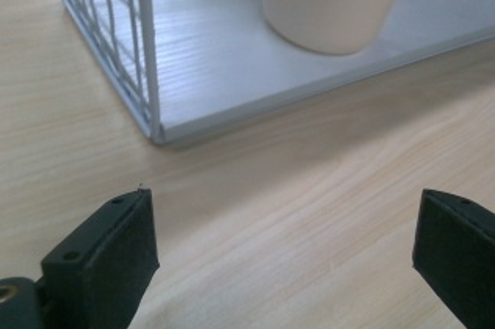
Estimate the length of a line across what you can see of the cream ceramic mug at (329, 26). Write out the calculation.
True span: about 7.2 cm
Endpoints: (273, 26), (381, 26)
Apparent span = 381 - 273 = 108 px
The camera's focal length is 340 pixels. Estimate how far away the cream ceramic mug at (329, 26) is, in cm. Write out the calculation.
Depth = focal length * true span / apparent span = 340 * 7.2 / 108 = 22.7 cm
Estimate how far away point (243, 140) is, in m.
0.190
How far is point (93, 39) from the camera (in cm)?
21.0
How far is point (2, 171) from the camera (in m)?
0.153
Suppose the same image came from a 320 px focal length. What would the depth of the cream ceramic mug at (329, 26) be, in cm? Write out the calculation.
Depth = focal length * true span / apparent span = 320 * 7.2 / 108 = 21.3 cm
